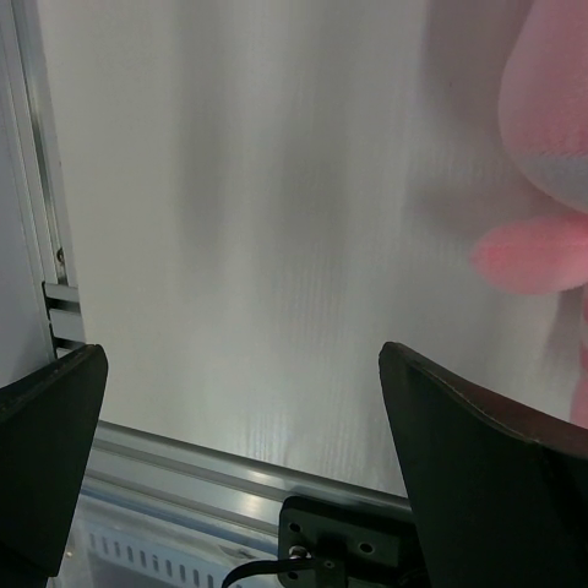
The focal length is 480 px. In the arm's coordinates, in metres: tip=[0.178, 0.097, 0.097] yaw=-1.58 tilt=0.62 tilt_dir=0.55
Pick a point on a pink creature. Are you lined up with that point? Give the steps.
Pink creature: pixel (562, 85)
Spot straight below the gripper: (307, 275)
Gap right in the image ≈ 0.074 m
Gap up in the image ≈ 0.077 m
Image right, in the arm's axes = (cos(yaw), sin(yaw)) = (cos(-1.58), sin(-1.58)) = (-0.009, -1.000)
Image up, in the arm's axes = (-sin(yaw), cos(yaw)) = (1.000, -0.009)
Move = gap right × image right + gap up × image up = 0.074 × (-0.009, -1.000) + 0.077 × (1.000, -0.009) = (0.076, -0.075) m
Target = tip + move = (0.178, 0.097) + (0.076, -0.075) = (0.254, 0.022) m
Distance to move = √(0.076² + (-0.075)²) = 0.107 m
Lined up (within 0.02 m)? 0.107 ≥ 0.02, so no
